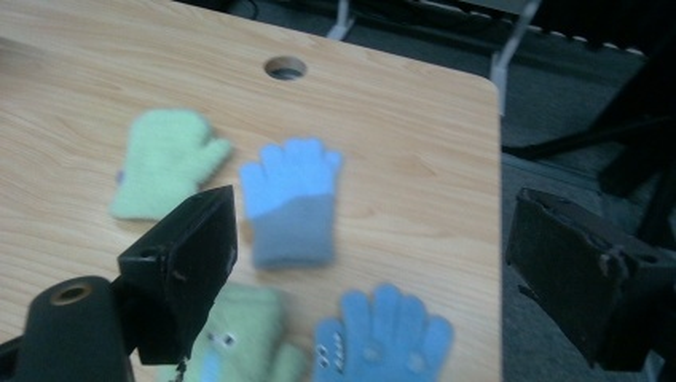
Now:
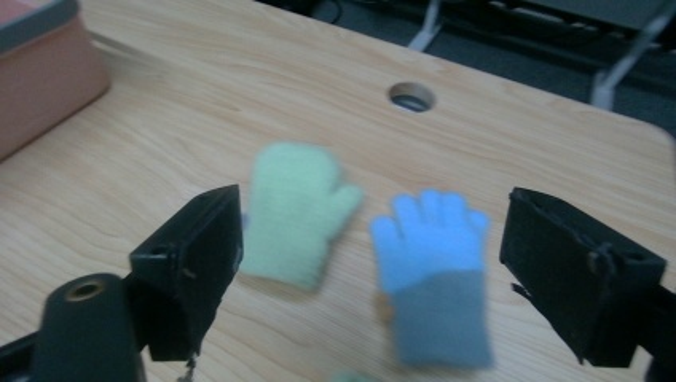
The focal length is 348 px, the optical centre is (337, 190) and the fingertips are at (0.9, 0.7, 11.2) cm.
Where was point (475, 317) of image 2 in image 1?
[323, 228]
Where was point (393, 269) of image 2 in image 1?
[255, 201]
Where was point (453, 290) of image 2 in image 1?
[306, 211]
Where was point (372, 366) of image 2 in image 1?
[239, 277]
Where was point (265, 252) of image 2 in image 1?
[139, 197]
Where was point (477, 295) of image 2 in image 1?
[327, 213]
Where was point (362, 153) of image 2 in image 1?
[237, 116]
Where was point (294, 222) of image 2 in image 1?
[166, 171]
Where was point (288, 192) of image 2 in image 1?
[161, 149]
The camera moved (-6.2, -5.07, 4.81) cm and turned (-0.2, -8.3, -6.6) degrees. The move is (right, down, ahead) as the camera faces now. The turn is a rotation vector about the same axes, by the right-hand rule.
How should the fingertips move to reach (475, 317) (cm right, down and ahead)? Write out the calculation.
In image 1: (323, 228)
Lens distortion: small
Without the rotation = (323, 228) rotated by (0.2, 8.3, 6.6) degrees = (369, 228)
Disparity in x = 369 − 475 = -106 px
Pixels from centre = 369 − 337 = 32 px
Depth = (focal length × move right − pixels from centre × move ahead) / disparity = (348 × (-6.2) − 32 × 4.81) / (-106) = (-2157.6 − 153.92) / (-106) = -2311.52 / (-106) = 21.8 cm
Right of the camera = (x − centre x) × depth / focal length = (475 − 337) × 21.8 / 348 = 8.6 cm
Down from the camera = (y − centre y) × depth / focal length = (317 − 190) × 21.8 / 348 = 8.0 cm
From the fingertips = (right, down, depth) − fingertips = (8.6, 8.0, 21.8) − (0.9, 0.7, 11.2) = (7.7, 7.3, 10.6) cm
Is that point where the fingertips would close? no
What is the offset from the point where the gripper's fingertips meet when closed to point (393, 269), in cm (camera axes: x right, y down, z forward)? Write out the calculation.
In image 1: (255, 201)
Lens distortion: small
Without the rotation = (255, 201) rotated by (0.2, 8.3, 6.6) degrees = (306, 193)
Disparity in x = 306 − 393 = -87 px
Pixels from centre = 306 − 337 = -31 px
Depth = (focal length × move right − pixels from centre × move ahead) / disparity = (348 × (-6.2) − (-31) × 4.81) / (-87) = (-2157.6 − (-149.11)) / (-87) = -2008.49 / (-87) = 23.1 cm
Right of the camera = (x − centre x) × depth / focal length = (393 − 337) × 23.1 / 348 = 3.7 cm
Down from the camera = (y − centre y) × depth / focal length = (269 − 190) × 23.1 / 348 = 5.2 cm
From the fingertips = (right, down, depth) − fingertips = (3.7, 5.2, 23.1) − (0.9, 0.7, 11.2) = (2.8, 4.5, 11.9) cm
Is that point where the fingertips would close? no
